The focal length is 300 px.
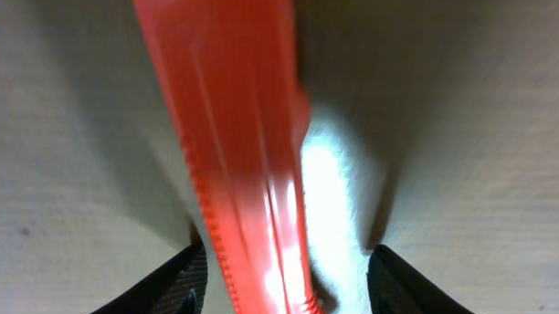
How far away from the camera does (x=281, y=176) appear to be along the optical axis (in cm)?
6.7

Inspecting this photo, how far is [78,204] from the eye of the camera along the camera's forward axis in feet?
0.265

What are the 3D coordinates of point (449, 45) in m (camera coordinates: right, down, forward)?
(0.033, -0.022, 0.056)

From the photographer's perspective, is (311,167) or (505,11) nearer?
(505,11)

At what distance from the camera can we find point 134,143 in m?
0.069

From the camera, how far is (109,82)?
6.0cm

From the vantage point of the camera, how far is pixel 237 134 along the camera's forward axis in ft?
0.200

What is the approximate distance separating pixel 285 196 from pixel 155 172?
3.3cm

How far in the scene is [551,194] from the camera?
0.270 ft

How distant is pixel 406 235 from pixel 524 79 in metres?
0.053

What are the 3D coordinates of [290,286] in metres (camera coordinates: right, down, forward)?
(0.003, 0.039, 0.089)

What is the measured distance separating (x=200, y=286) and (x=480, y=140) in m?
0.089

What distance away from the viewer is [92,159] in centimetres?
7.2

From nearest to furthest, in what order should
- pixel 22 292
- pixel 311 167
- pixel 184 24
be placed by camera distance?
pixel 184 24
pixel 311 167
pixel 22 292

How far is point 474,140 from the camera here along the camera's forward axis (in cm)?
7.0

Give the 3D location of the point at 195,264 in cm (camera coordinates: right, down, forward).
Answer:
(-2.5, 3.2, 8.8)

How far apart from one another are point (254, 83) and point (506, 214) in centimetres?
8.5

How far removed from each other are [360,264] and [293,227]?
0.129ft

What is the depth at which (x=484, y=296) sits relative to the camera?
0.386 feet

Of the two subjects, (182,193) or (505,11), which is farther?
(182,193)

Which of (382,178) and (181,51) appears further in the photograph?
(382,178)

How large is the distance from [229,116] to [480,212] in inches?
3.09

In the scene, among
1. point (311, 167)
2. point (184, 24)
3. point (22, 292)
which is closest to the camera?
point (184, 24)
